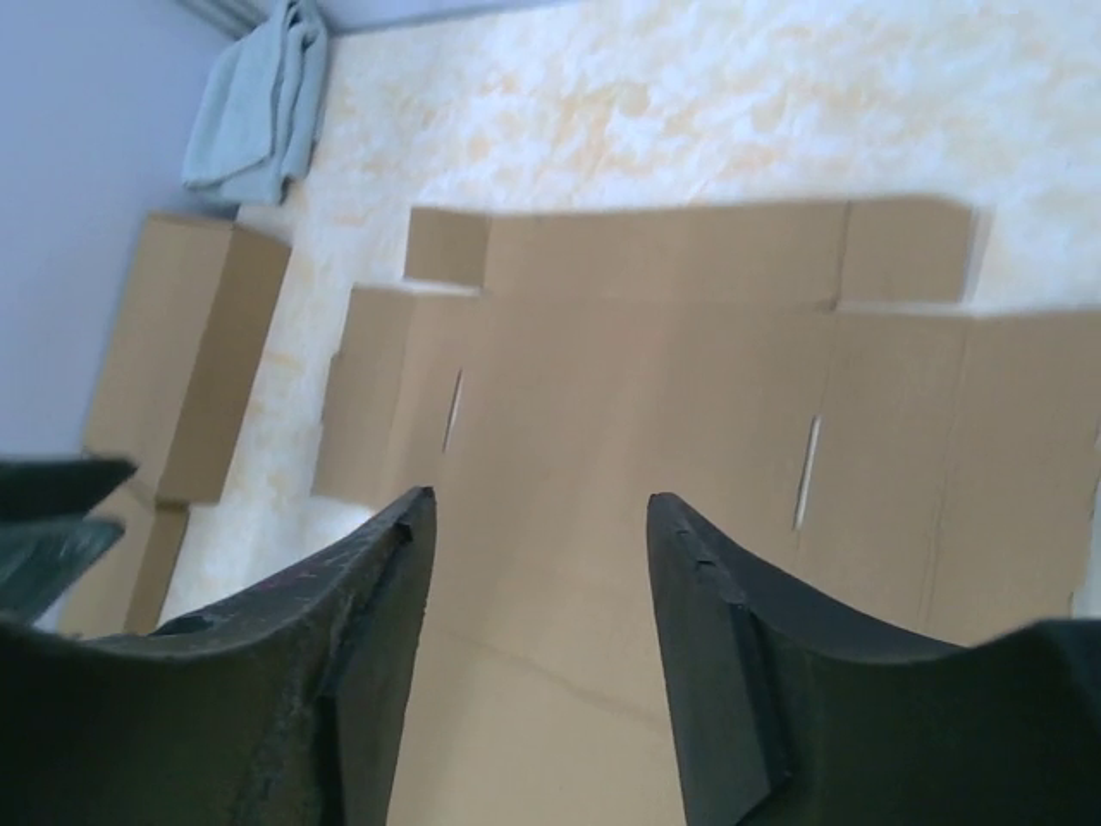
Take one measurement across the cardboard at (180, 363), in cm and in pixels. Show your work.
Physical span ≈ 25.6 cm
Endpoints: (145, 487), (221, 222)
Apparent span = sqrt((221 - 145)^2 + (487 - 222)^2) = 276 px
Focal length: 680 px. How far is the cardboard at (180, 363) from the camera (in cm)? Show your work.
Distance = focal length * physical span / apparent span = 680 * 25.6 / 276 = 63.1 cm
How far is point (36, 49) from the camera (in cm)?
61.2
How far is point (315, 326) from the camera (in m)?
0.613
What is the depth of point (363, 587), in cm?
9.4
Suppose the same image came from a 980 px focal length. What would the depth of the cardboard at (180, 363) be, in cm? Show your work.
Distance = focal length * physical span / apparent span = 980 * 25.6 / 276 = 90.9 cm
